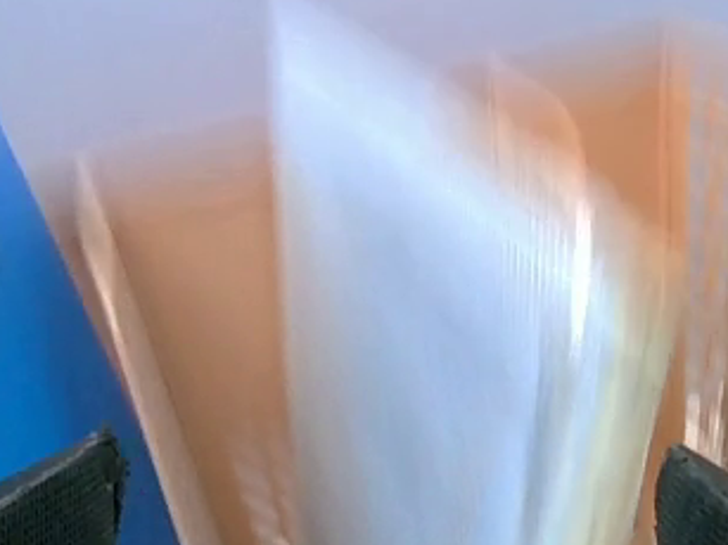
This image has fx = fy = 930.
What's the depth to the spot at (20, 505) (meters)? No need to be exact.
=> 0.11
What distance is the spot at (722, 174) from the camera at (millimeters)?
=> 379
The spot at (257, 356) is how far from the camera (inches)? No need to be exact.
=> 16
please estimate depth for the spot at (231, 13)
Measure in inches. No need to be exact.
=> 17
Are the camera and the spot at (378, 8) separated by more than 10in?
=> Yes
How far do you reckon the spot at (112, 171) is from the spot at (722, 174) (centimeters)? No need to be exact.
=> 27
